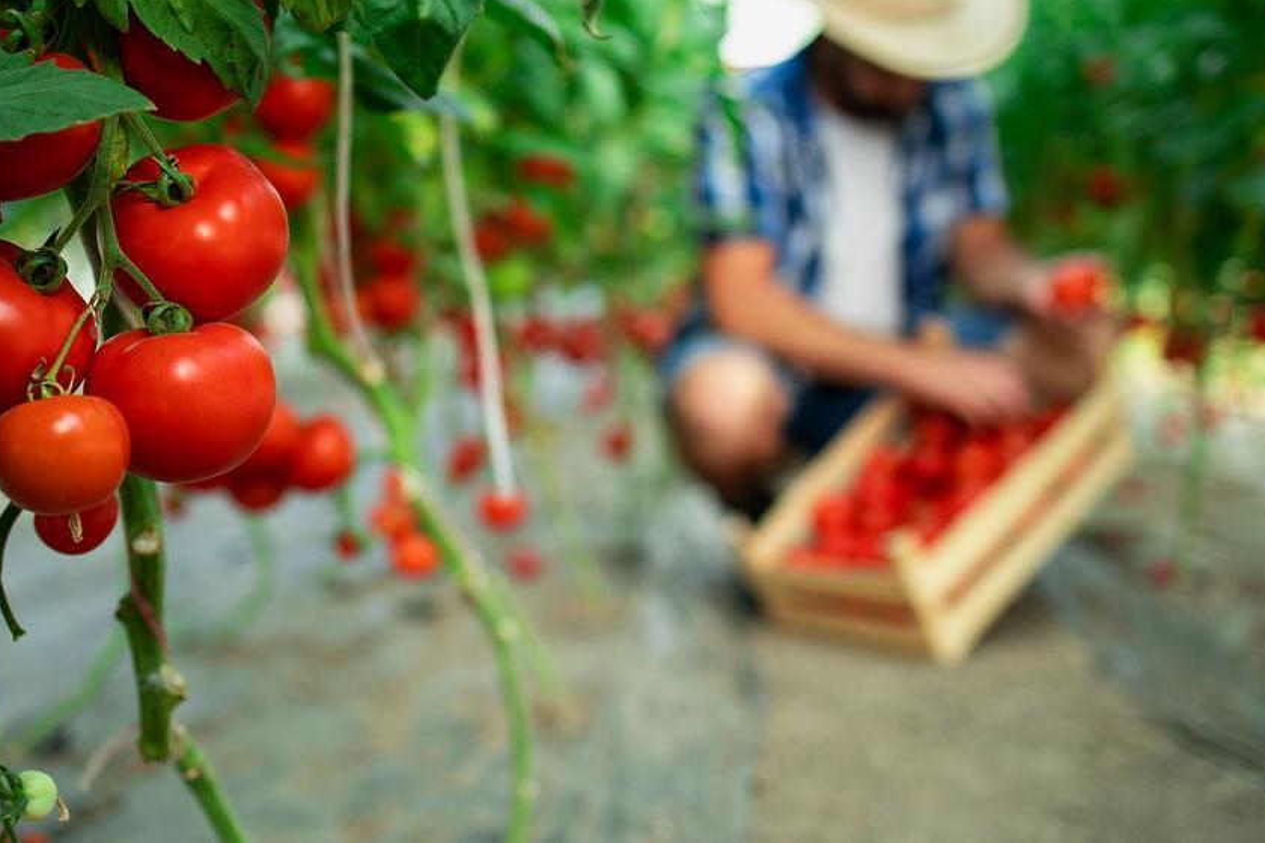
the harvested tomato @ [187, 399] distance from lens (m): 0.504
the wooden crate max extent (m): 0.499
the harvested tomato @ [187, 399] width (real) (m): 0.074
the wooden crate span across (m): 0.328
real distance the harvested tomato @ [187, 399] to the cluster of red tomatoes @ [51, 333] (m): 0.059
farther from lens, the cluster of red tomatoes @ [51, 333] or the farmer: farmer
